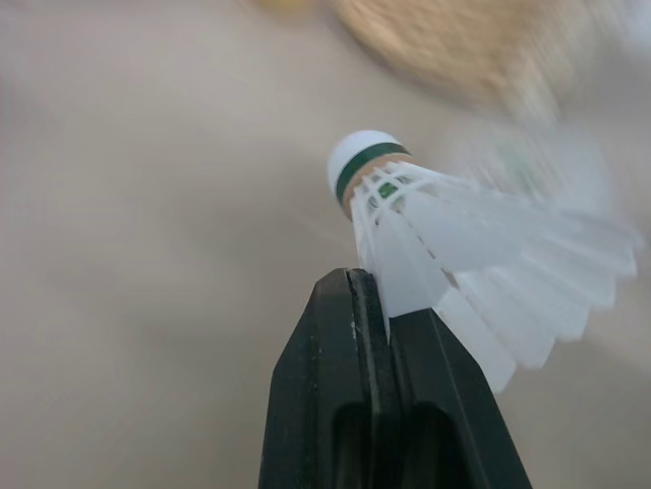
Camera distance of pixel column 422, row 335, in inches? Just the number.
2.5
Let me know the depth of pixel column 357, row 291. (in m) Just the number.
0.073
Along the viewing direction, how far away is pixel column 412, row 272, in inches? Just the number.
3.0
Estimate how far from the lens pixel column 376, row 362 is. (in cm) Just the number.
6.2
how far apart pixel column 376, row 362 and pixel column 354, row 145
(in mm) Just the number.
70
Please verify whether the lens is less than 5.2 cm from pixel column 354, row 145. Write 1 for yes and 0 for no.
0
